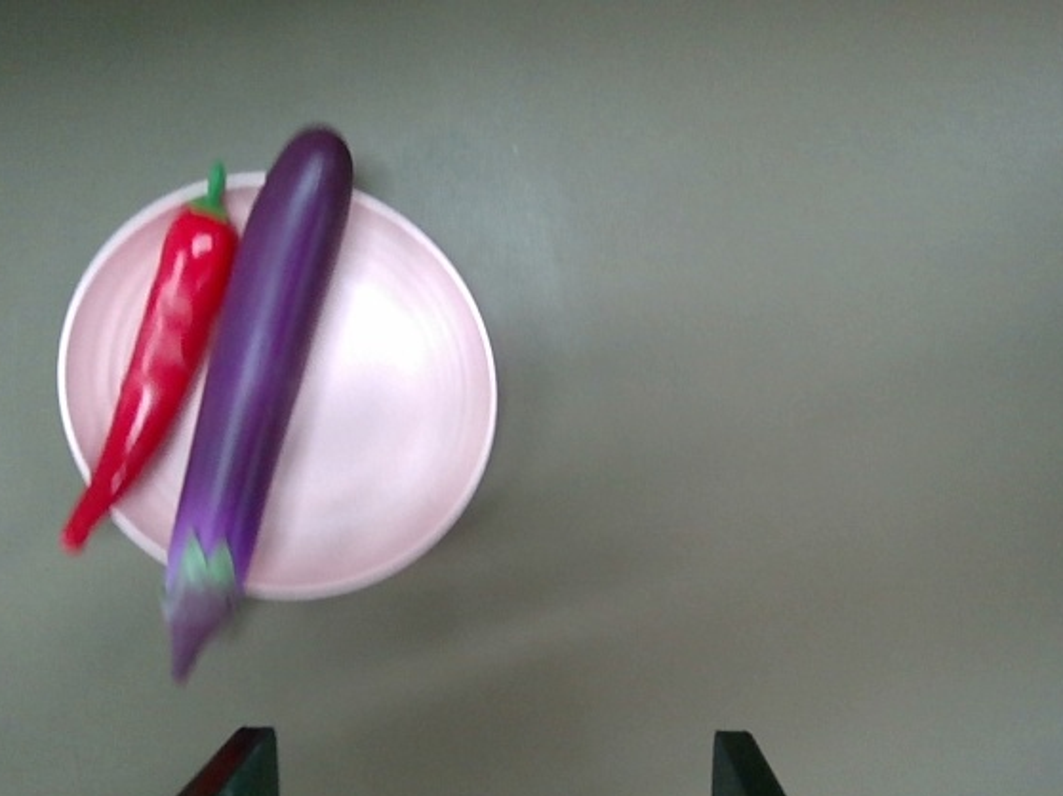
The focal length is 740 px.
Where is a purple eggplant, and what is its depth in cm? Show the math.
Pixel: (300, 210)
Edges: (202, 390), (288, 414)
Size in pixels = √((288 − 202)² + (414 − 390)²) = 89 px
True size ≈ 3.7 cm
Distance from the camera = focal length × true size / size in pixels = 740 × 3.7 / 89 = 30.8 cm
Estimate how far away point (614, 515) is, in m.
0.412
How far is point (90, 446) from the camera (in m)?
0.338
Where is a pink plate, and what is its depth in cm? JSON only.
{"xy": [389, 442], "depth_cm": 37.7}
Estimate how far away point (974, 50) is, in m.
0.398
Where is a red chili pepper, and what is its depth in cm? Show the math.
Pixel: (202, 238)
Edges: (112, 505), (224, 185)
Size in pixels = √((224 − 112)² + (505 − 185)²) = 339 px
True size ≈ 15.2 cm
Distance from the camera = focal length × true size / size in pixels = 740 × 15.2 / 339 = 33.2 cm
